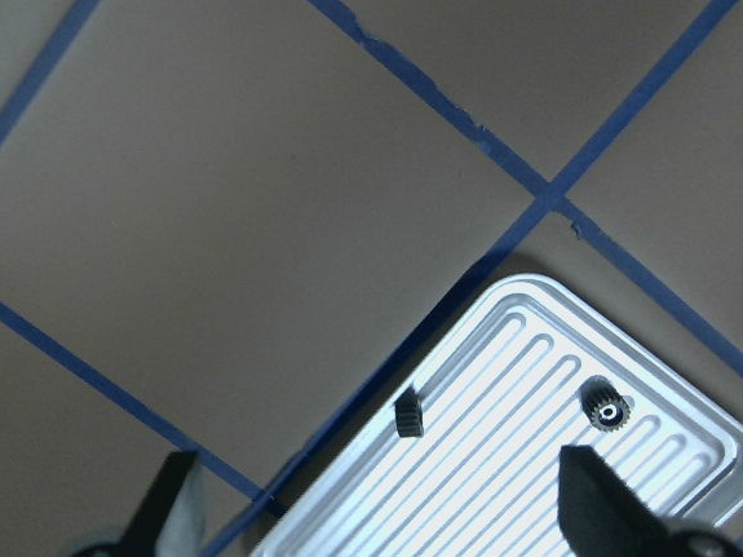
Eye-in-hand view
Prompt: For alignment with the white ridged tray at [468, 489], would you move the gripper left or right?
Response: Right.

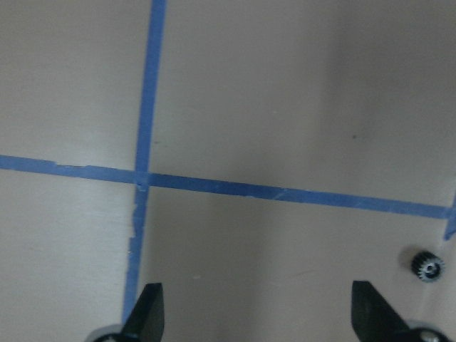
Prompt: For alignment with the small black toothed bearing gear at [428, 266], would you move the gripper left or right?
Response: Right.

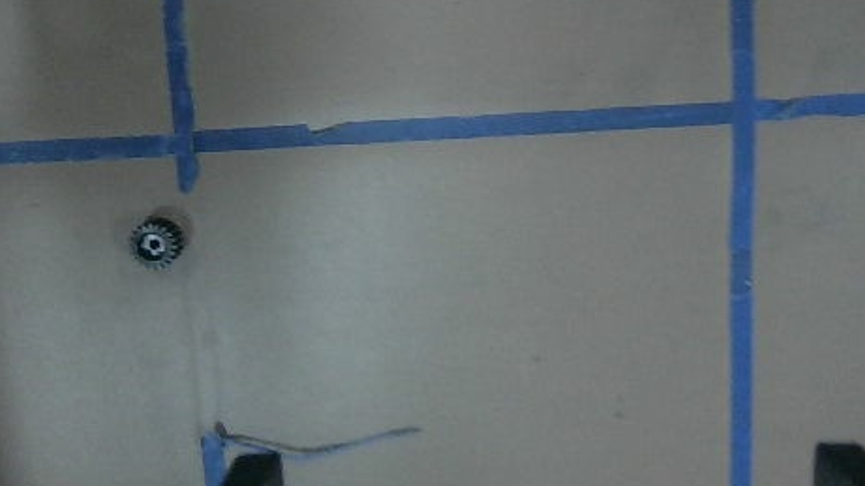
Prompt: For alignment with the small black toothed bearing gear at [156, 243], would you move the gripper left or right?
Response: Left.

